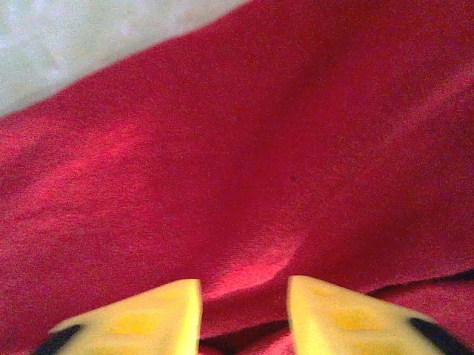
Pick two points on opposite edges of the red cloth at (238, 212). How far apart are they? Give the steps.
Physical size ≈ 12.0 cm
Edge pixels: (226, 16), (246, 328)
Size in the image = √((246 - 226)² + (328 - 16)²) = 313 px
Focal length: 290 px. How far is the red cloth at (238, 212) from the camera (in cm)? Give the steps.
Distance from the camera = focal length × physical size / size in the image = 290 × 12.0 / 313 = 11.1 cm
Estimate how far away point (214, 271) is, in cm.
11.8
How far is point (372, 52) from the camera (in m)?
0.092
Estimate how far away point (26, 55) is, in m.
0.121
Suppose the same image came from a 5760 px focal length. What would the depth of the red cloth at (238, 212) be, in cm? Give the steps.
Distance from the camera = focal length × physical size / size in the image = 5760 × 12.0 / 313 = 220.8 cm
